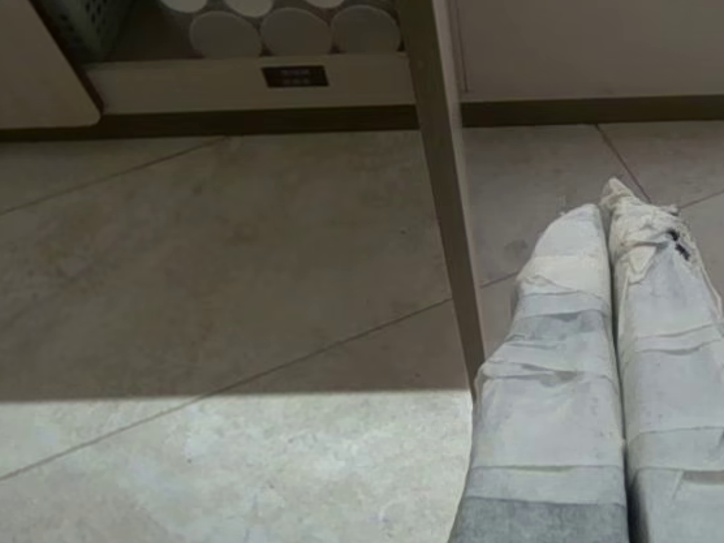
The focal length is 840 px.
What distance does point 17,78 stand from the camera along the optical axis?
1029 millimetres

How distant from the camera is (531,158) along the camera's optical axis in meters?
1.007

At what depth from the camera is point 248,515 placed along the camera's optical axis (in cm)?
81.9

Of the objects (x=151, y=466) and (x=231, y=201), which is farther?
(x=231, y=201)

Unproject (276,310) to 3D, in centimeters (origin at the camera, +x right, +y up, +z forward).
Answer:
(-8.6, -4.2, 94.4)

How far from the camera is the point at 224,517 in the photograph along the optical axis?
0.823m

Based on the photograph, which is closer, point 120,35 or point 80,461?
point 80,461

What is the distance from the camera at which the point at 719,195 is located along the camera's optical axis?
92.8 centimetres

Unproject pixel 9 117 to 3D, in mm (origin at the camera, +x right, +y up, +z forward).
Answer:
(-405, 182, 1092)

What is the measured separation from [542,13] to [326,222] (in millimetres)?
341

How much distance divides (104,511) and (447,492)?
0.323 m

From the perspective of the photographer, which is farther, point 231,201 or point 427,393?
point 231,201

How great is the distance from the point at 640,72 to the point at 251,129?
19.12 inches

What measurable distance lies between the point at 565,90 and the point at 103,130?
1.898 ft

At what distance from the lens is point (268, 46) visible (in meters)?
1.017

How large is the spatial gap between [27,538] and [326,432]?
285mm

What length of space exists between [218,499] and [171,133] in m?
0.492

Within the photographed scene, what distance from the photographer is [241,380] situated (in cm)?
90.4

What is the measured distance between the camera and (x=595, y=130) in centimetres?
101.7

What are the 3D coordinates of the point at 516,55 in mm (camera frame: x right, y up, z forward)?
(176, 246, 937)

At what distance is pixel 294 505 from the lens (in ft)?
2.671
